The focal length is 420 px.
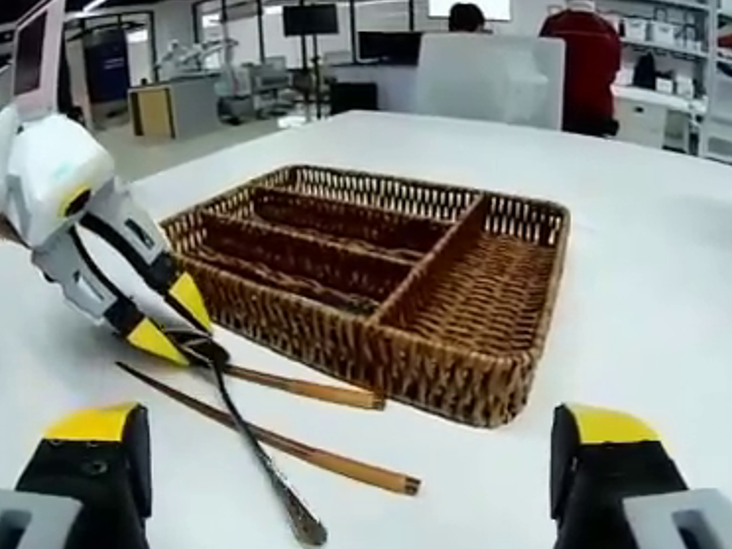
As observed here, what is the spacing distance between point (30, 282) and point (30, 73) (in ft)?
1.659

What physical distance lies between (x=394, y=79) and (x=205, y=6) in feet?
11.204

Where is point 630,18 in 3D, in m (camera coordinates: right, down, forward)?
(2.958, -2.672, 3.232)

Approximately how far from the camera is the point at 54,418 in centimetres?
21.7

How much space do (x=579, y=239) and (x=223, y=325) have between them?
1.333ft

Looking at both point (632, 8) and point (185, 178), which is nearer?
point (185, 178)

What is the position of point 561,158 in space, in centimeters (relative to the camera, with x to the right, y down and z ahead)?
(40.1, -22.7, 76.0)

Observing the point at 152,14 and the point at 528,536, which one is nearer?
the point at 528,536

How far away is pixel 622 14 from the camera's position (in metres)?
3.296

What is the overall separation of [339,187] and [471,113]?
0.773 meters

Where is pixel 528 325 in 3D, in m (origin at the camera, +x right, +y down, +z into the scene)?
(0.125, 0.041, 0.305)

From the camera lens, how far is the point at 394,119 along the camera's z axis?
1085 millimetres

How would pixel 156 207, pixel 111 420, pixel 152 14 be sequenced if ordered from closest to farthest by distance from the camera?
pixel 111 420, pixel 156 207, pixel 152 14

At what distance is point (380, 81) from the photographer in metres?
3.857

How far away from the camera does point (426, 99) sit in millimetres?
1160

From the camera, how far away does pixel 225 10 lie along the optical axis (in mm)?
4817

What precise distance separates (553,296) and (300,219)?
291 mm

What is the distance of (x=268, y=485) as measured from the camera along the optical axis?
7.79 inches

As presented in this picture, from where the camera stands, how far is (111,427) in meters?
0.085

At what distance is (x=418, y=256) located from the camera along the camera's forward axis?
0.395 meters

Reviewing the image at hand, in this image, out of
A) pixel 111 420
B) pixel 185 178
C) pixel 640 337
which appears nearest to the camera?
pixel 111 420

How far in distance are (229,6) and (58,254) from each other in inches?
245.30

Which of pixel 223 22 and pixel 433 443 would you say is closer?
pixel 433 443
